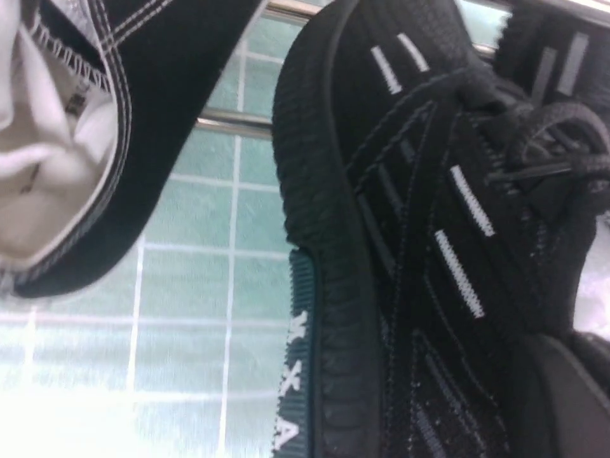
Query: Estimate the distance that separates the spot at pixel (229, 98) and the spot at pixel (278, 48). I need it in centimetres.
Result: Straight line: 4.8 centimetres.
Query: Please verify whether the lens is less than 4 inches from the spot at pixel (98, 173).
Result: no
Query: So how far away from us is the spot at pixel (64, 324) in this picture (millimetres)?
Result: About 303 millimetres.
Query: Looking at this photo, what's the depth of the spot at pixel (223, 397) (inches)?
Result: I'd estimate 12.6 inches.
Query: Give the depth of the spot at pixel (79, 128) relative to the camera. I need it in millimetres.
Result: About 195 millimetres.
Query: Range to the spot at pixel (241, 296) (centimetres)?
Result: The camera is 33.3 centimetres from the spot at pixel (241, 296).
